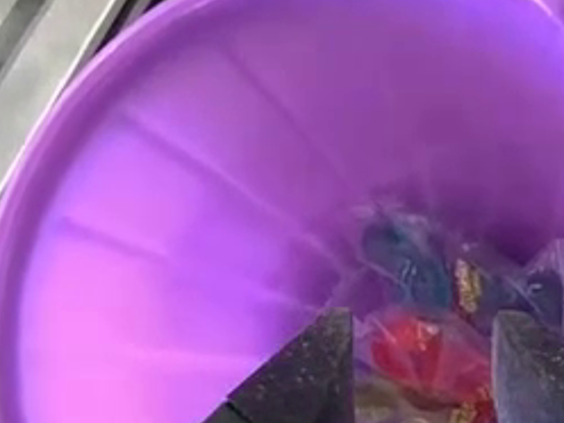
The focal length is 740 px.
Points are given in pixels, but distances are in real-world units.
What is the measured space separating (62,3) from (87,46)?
52.20 inches

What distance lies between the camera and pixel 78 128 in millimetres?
195

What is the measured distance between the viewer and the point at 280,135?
23.2 centimetres

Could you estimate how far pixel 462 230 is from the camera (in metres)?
0.262

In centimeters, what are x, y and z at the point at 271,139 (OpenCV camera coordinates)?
(-0.3, -2.2, 23.4)

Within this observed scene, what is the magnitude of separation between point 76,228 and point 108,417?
0.168 feet

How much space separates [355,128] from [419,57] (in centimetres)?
4.6

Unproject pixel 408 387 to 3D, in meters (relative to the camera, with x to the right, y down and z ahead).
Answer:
(0.044, 0.061, 0.254)

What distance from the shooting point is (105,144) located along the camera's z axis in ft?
0.662

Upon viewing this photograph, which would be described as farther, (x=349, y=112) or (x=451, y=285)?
(x=451, y=285)

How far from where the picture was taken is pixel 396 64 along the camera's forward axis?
19.5 cm

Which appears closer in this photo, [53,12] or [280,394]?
[280,394]

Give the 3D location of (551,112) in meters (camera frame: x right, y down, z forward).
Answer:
(0.062, -0.023, 0.165)

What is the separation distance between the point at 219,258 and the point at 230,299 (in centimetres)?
1.8

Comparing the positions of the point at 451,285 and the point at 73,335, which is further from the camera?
the point at 451,285

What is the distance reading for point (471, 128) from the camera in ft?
0.681

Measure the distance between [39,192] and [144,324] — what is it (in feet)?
0.175

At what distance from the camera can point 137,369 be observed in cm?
22.0

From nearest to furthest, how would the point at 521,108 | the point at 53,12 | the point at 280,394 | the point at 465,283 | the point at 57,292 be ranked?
the point at 280,394
the point at 521,108
the point at 57,292
the point at 465,283
the point at 53,12

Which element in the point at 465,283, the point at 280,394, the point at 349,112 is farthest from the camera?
the point at 465,283

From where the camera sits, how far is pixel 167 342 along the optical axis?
9.20 inches

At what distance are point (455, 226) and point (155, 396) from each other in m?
0.119

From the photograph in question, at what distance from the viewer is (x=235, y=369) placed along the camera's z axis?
26.2cm
